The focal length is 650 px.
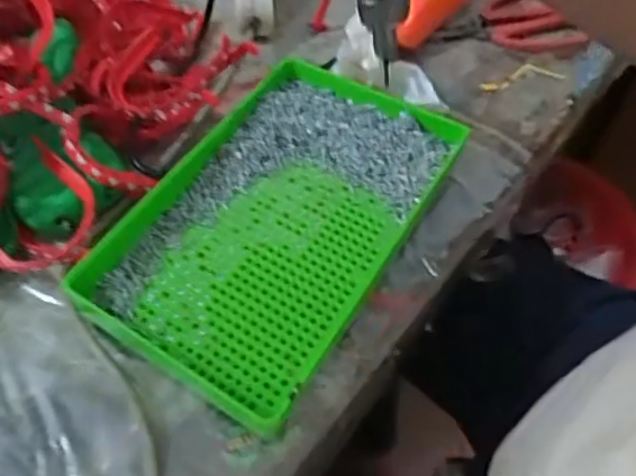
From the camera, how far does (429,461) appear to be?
2.894ft

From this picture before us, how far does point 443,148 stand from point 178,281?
200 millimetres

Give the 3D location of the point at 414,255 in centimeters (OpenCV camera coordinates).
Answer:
(6.3, 1.1, 43.3)

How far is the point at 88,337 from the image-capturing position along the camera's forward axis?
1.254ft

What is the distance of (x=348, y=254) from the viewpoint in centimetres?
41.9

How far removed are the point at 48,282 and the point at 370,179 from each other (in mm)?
227

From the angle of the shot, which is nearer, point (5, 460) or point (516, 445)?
point (5, 460)

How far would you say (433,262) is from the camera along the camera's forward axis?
1.434ft

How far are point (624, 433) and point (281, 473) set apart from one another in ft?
0.577

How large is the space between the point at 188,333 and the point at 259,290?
0.169 feet

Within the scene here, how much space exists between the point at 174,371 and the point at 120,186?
0.133 meters

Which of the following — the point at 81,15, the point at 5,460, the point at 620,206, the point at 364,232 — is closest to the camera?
the point at 5,460

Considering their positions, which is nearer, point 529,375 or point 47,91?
point 47,91

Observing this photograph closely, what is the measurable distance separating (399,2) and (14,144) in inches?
11.48

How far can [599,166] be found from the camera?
3.348 feet

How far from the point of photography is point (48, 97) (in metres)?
0.418

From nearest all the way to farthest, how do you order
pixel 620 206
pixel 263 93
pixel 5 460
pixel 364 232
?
pixel 5 460
pixel 364 232
pixel 263 93
pixel 620 206

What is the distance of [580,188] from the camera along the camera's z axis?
1034 mm

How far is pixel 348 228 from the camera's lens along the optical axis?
1.412 ft

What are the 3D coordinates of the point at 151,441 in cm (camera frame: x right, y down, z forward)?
(-9.1, 11.1, 34.8)

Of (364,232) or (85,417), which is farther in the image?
(364,232)

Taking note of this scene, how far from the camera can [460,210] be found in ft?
1.490

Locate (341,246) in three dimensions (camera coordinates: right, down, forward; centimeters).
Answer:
(1.4, 0.5, 42.2)
